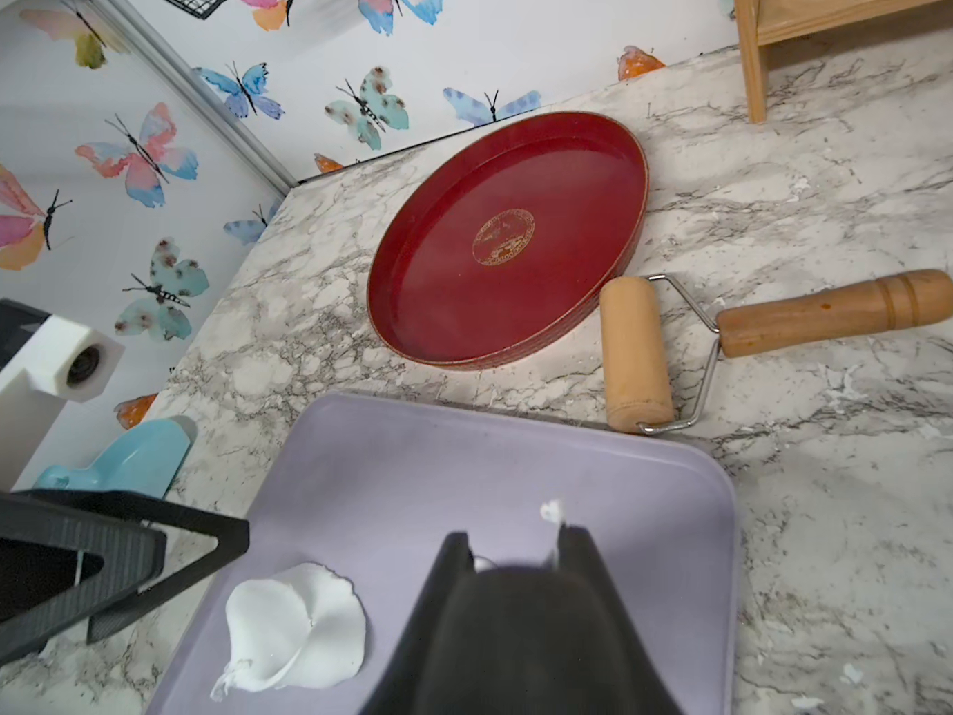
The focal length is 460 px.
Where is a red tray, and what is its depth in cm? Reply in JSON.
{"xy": [507, 241], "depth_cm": 46.3}
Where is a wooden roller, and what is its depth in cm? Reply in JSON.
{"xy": [912, 298], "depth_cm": 24.3}
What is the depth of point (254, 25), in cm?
65.1
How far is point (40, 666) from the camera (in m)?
0.431
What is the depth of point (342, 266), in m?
0.600
